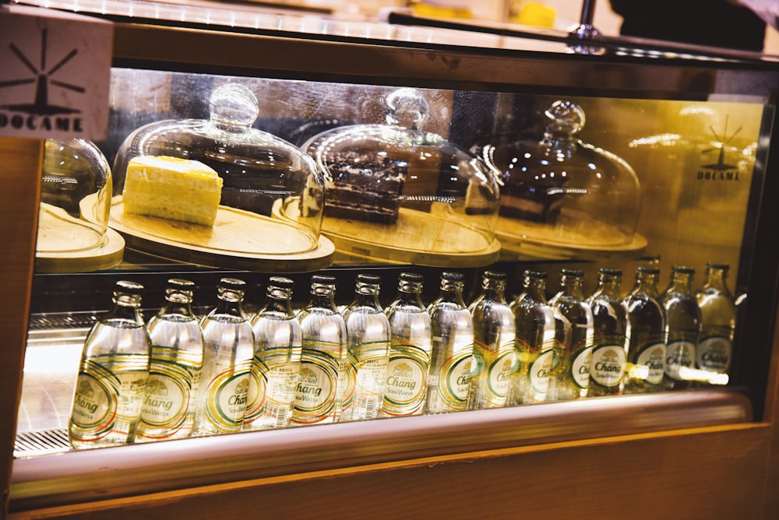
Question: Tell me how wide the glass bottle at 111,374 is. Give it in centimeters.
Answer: 7.5cm

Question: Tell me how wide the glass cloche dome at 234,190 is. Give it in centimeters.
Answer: 25.2cm

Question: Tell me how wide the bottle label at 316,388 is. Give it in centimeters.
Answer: 5.4cm

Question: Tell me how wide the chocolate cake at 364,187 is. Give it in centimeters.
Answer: 9.5cm

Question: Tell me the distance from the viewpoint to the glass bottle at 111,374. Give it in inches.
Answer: 60.2in

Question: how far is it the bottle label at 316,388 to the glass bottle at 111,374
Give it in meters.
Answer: 0.262m

